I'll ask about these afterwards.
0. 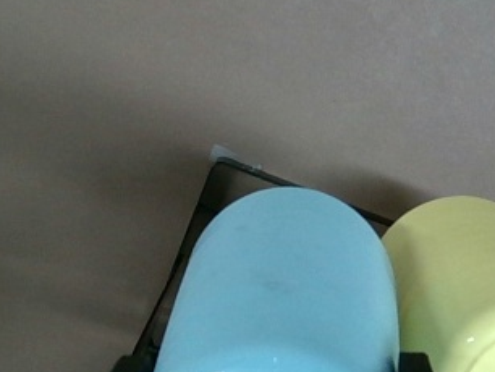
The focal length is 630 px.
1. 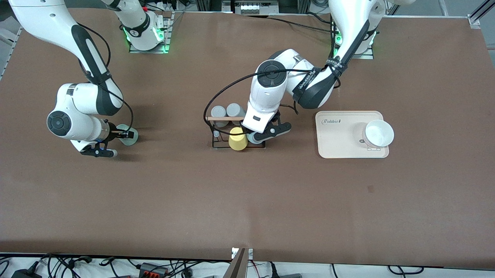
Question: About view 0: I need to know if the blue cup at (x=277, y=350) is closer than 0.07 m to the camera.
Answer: no

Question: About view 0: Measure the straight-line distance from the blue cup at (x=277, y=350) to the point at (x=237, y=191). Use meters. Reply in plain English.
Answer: My estimate is 0.20 m.

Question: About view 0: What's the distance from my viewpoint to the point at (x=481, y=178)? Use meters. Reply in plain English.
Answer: 0.33 m, roughly.

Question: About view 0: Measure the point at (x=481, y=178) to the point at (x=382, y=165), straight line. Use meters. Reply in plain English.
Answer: About 0.05 m.

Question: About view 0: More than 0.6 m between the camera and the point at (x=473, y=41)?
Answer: no

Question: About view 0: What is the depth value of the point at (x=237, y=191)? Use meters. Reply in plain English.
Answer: Depth: 0.33 m.

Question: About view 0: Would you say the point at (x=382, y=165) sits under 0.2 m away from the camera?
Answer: no

